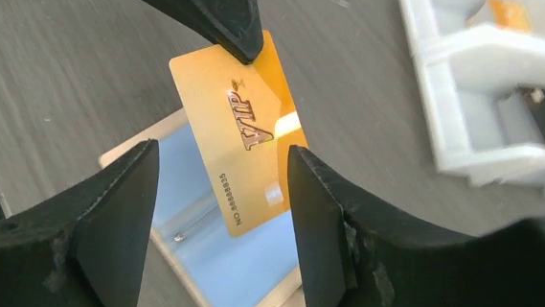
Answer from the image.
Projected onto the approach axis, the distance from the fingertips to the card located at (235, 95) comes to 0.041 m.
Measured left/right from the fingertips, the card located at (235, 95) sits 0.006 m right.
